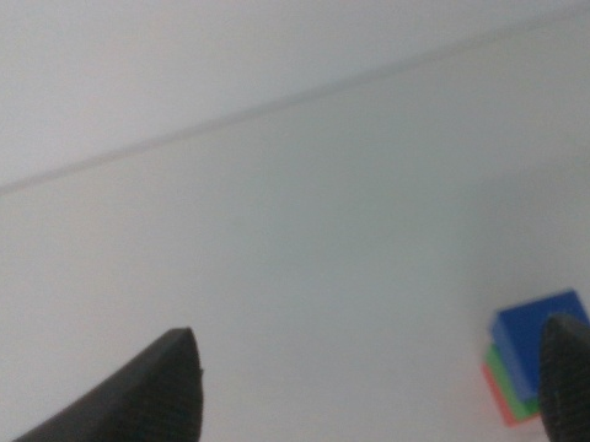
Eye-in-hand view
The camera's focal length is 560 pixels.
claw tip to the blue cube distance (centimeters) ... 22.9
